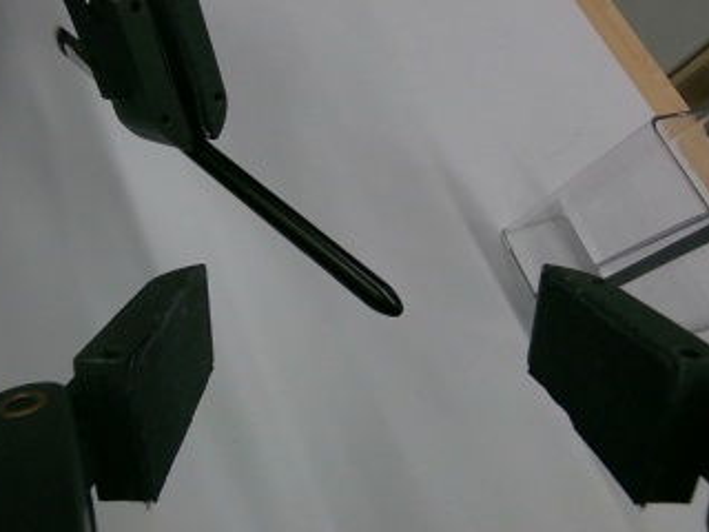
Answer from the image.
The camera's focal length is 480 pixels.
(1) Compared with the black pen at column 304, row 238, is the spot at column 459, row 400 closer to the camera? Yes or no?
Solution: No
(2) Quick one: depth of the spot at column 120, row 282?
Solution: 19.6 cm
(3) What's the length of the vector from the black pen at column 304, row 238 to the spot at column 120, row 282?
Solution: 11.1 cm
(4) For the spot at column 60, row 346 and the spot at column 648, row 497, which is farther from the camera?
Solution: The spot at column 60, row 346
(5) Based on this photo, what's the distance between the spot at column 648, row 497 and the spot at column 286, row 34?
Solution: 28.9 cm
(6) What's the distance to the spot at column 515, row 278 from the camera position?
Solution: 27.6 cm
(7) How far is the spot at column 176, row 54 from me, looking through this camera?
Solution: 12.6 cm
